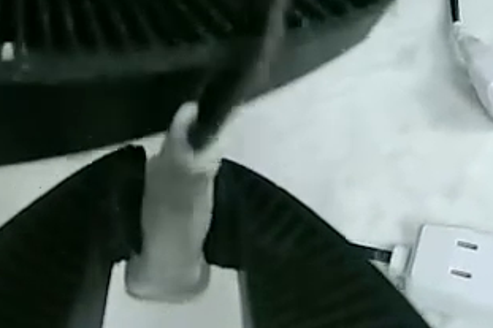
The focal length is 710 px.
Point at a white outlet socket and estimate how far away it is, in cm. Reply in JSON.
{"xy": [479, 276], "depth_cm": 26.4}
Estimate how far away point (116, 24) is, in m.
0.081
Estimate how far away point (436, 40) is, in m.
0.360
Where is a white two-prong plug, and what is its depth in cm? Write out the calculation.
Pixel: (170, 213)
Endpoints: (142, 200), (213, 206)
Apparent size = √((213 − 142)² + (206 − 200)²) = 71 px
True size ≈ 1.2 cm
Depth = focal length × true size ÷ apparent size = 710 × 1.2 ÷ 71 = 12.0 cm
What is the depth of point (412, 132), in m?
0.323
